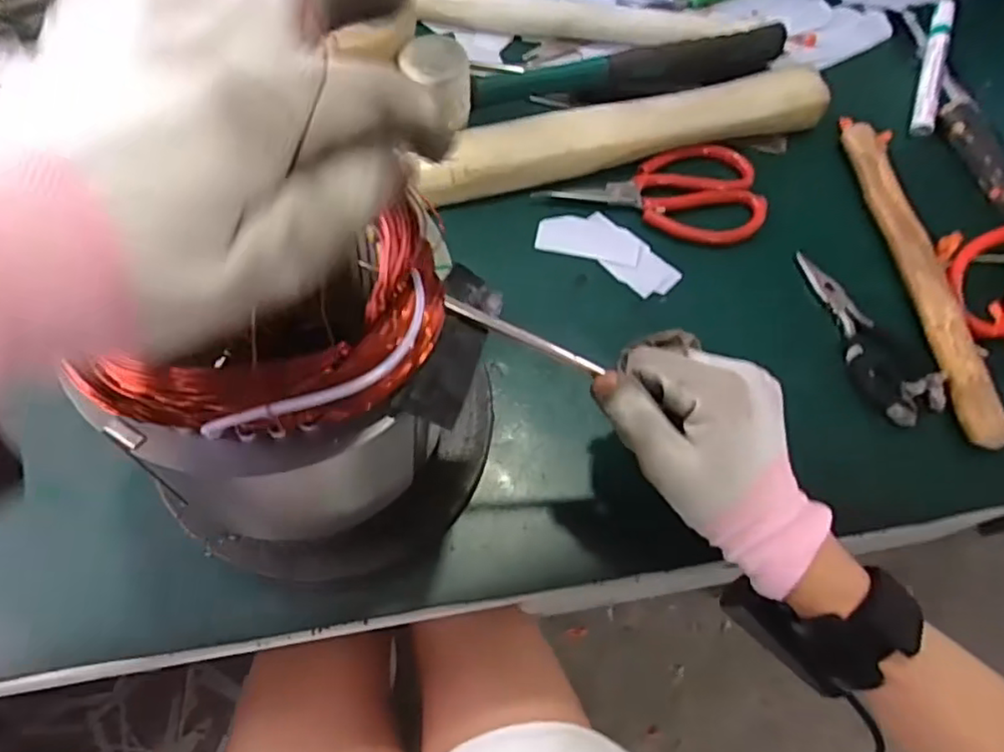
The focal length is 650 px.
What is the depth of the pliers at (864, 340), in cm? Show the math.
Opposite edges: (797, 266), (947, 399)
Actual size parallel to the image plane ~ 12.9 cm
Size in the image = sqrt((947 - 797)**2 + (399 - 266)**2) = 200 px
Distance = focal length * actual size / size in the image = 650 * 12.9 / 200 = 41.9 cm
